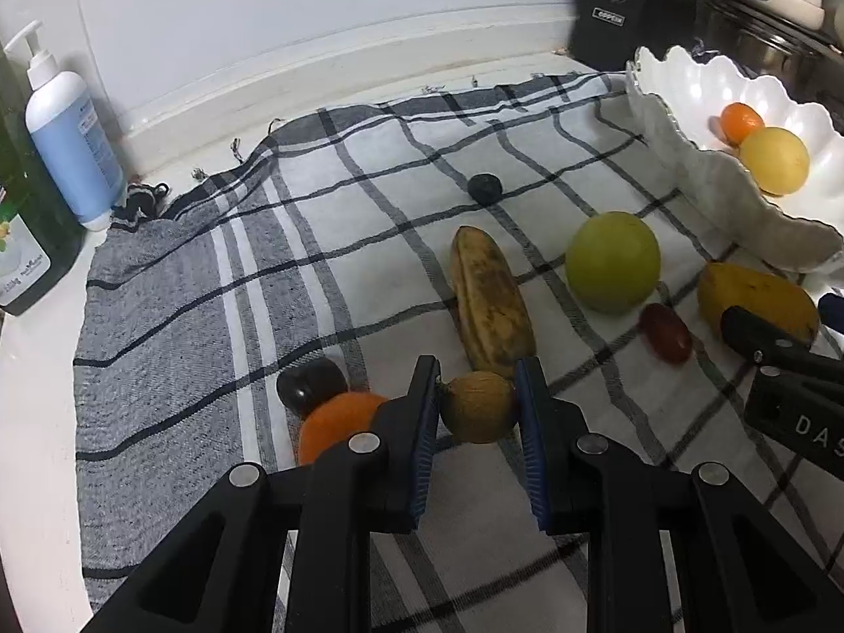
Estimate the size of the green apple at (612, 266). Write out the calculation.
Real size ≈ 5.0 cm
Edge pixels: (612, 211), (612, 315)
Apparent size = 315 - 211 = 104 px
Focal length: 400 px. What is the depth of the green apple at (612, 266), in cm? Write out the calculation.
Distance from the camera = focal length * real size / apparent size = 400 * 5.0 / 104 = 19.2 cm
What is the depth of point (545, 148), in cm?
29.2
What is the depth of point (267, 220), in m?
0.232
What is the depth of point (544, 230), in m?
0.234
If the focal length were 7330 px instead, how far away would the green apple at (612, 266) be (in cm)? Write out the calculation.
Distance from the camera = focal length * real size / apparent size = 7330 * 5.0 / 104 = 352.4 cm
